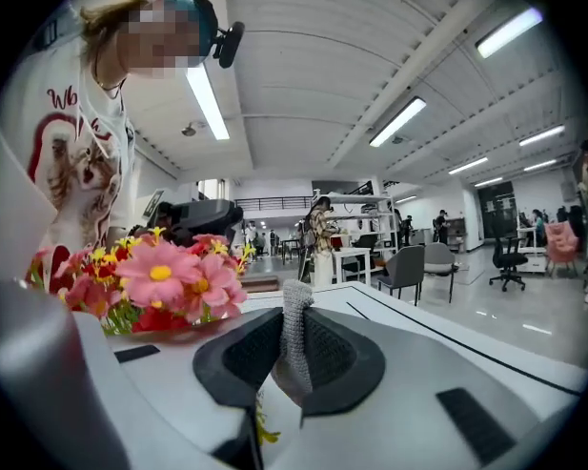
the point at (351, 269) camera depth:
2.53 meters
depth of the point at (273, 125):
2.17 meters
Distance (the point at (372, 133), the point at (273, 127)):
1.95 meters
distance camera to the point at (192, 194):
3.95 meters
